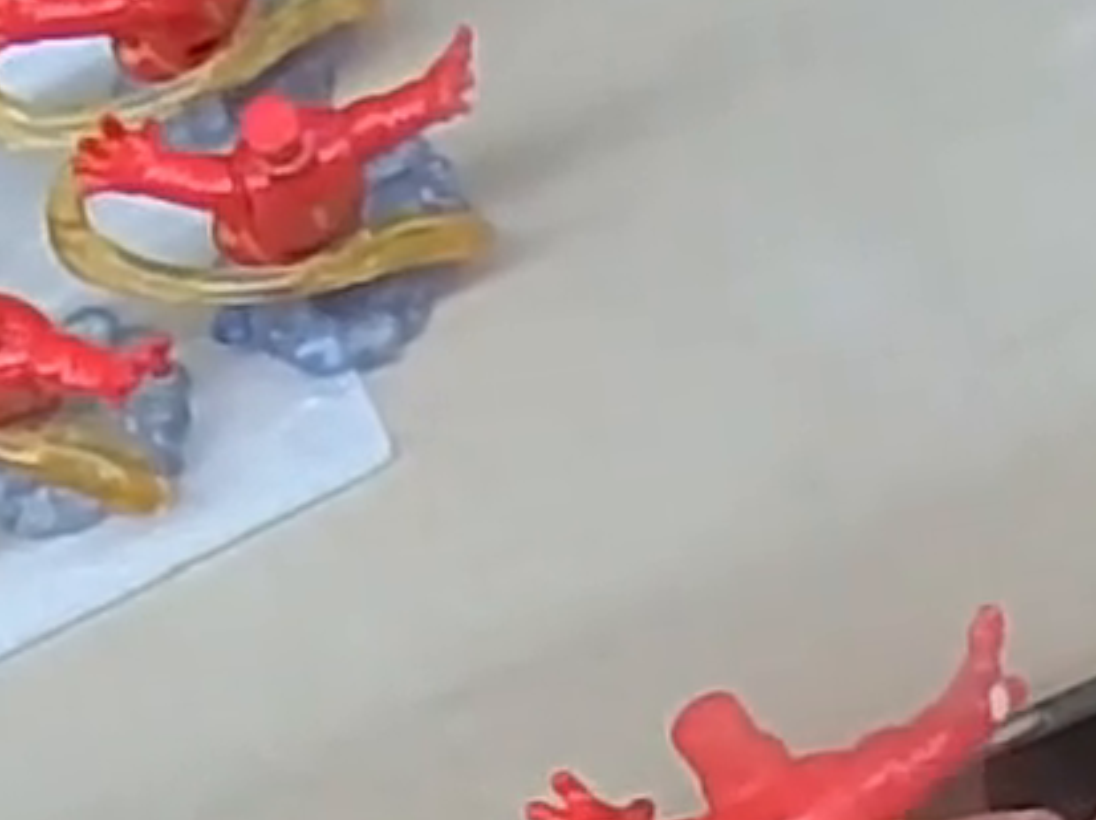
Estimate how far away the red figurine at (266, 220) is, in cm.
27.0
